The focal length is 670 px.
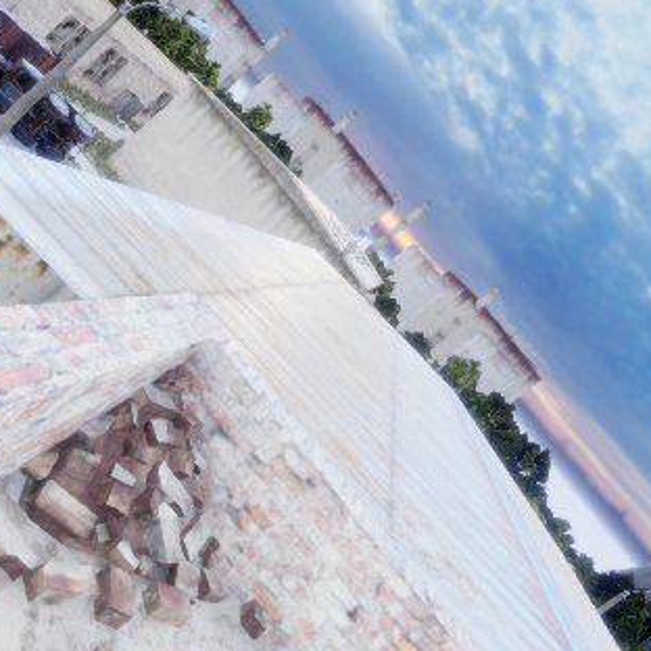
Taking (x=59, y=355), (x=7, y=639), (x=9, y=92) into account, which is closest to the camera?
(x=59, y=355)

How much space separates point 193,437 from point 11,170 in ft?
8.57

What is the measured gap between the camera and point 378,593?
3535 millimetres

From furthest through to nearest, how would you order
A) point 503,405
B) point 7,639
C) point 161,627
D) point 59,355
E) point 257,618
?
point 503,405 > point 257,618 > point 161,627 > point 7,639 > point 59,355

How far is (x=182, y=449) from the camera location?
338cm

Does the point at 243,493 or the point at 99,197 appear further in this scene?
the point at 99,197

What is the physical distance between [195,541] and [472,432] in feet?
48.2

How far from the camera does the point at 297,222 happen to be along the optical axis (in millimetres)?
40775

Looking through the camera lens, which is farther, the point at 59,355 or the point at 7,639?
the point at 7,639

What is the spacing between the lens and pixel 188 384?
11.7 feet

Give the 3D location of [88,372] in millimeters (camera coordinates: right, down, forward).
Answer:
(-765, 149, 2122)

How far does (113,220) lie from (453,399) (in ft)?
54.5

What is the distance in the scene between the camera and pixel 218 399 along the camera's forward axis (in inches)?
140

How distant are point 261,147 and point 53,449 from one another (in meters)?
39.6

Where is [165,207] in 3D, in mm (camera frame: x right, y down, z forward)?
(-1982, -1459, 8151)

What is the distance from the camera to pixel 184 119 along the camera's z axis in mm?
41039

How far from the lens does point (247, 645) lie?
3392 millimetres

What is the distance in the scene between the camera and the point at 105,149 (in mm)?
44194

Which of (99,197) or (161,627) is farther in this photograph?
(99,197)

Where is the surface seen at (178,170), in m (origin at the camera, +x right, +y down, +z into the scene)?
(-9.26, -9.74, 41.31)

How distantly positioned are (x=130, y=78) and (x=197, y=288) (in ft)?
181

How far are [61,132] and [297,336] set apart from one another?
2931 centimetres

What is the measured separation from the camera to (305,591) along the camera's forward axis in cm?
358
